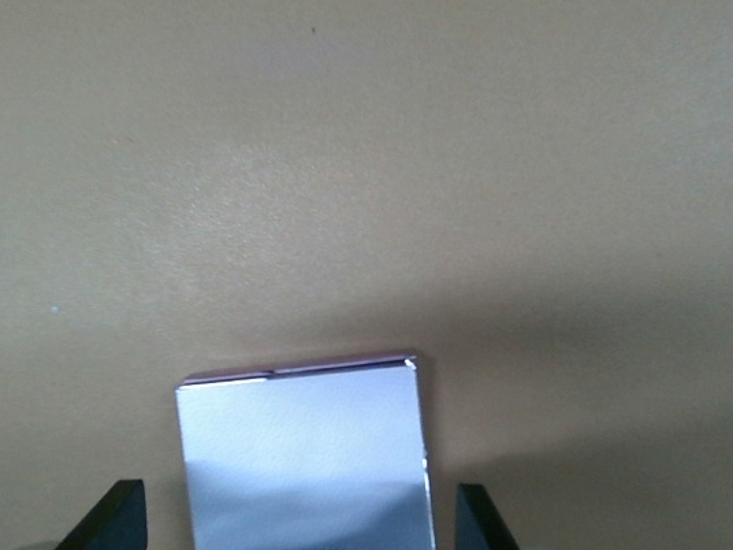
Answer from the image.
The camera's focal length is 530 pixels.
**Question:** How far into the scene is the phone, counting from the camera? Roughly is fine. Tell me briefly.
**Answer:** It's roughly 158 mm from the lens.

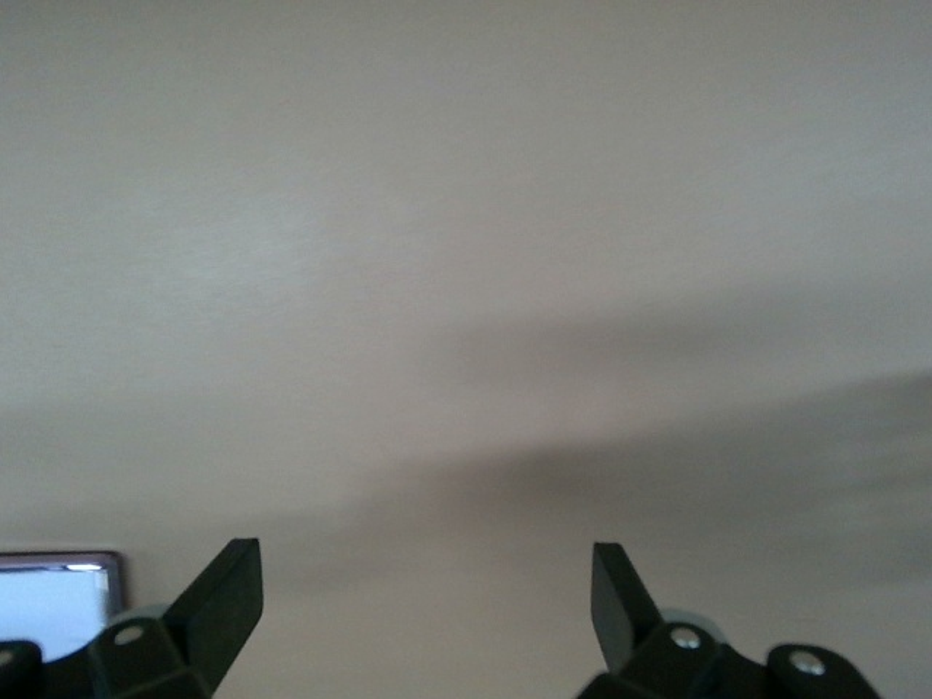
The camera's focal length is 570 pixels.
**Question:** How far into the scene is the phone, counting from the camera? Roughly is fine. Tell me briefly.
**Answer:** It's roughly 282 mm from the lens.

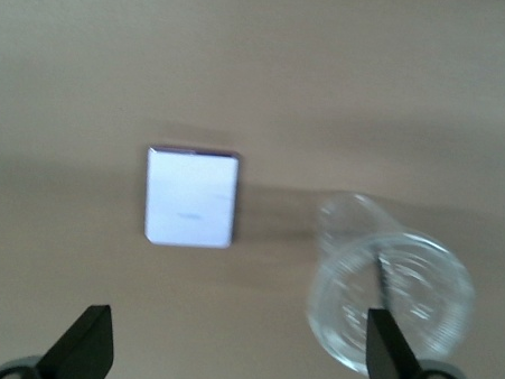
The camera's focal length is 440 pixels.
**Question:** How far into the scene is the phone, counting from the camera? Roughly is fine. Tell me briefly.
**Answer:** It's roughly 389 mm from the lens.

